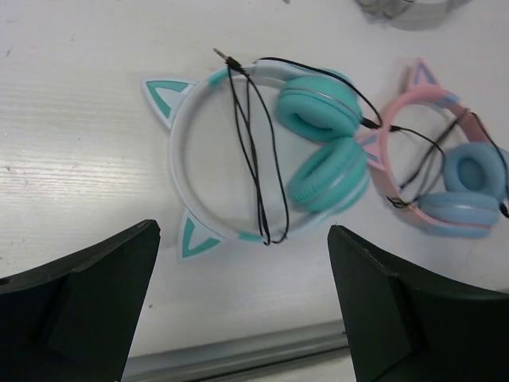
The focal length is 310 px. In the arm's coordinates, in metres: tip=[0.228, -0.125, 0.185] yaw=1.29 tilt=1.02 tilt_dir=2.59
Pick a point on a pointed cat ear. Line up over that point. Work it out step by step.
Pointed cat ear: at (421, 76)
Spot straight below the gripper: (182, 222)
Error right in the image ≈ 0.299 m
Error up in the image ≈ 0.190 m
Image right, in the arm's axes = (cos(yaw), sin(yaw)) = (cos(1.29), sin(1.29)) = (0.277, 0.961)
Image up, in the arm's axes = (-sin(yaw), cos(yaw)) = (-0.961, 0.277)
Move = error right × image right + error up × image up = 0.299 × (0.277, 0.961) + 0.190 × (-0.961, 0.277) = (-0.100, 0.340) m
Target = tip + move = (0.228, -0.125) + (-0.100, 0.340) = (0.128, 0.215) m
Distance to move = √((-0.100)² + 0.340²) = 0.354 m
Lined up already (within 0.02 m)? 0.354 ≥ 0.02, so no
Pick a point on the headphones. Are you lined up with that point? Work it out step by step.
Headphones: at (465, 211)
Spot straight below the gripper: (182, 222)
Error right in the image ≈ 0.327 m
Error up in the image ≈ 0.015 m
Image right, in the arm's axes = (cos(yaw), sin(yaw)) = (cos(1.29), sin(1.29)) = (0.277, 0.961)
Image up, in the arm's axes = (-sin(yaw), cos(yaw)) = (-0.961, 0.277)
Move = error right × image right + error up × image up = 0.327 × (0.277, 0.961) + 0.015 × (-0.961, 0.277) = (0.076, 0.318) m
Target = tip + move = (0.228, -0.125) + (0.076, 0.318) = (0.304, 0.193) m
Distance to move = √(0.076² + 0.318²) = 0.327 m
Lined up (within 0.02 m)? 0.327 ≥ 0.02, so no
